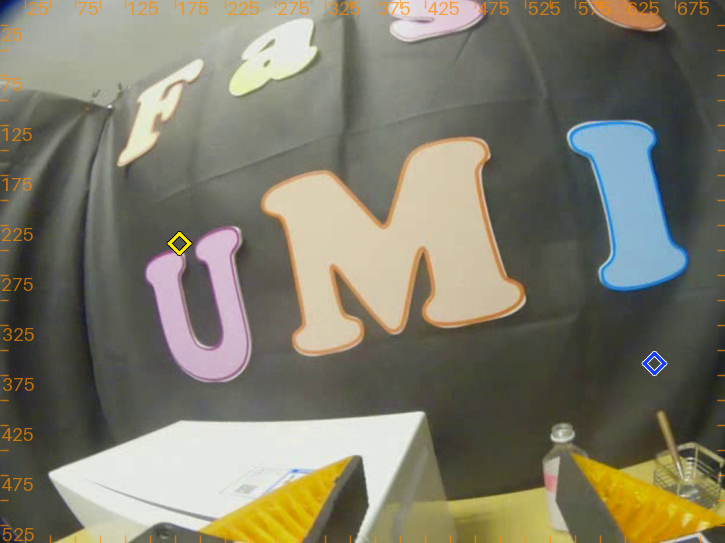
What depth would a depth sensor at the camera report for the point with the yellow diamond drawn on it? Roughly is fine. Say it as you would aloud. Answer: seventy-one centimetres
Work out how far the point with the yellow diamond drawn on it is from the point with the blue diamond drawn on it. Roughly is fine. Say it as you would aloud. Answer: eighty-eight centimetres
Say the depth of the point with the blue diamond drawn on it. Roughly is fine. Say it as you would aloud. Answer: forty-two centimetres
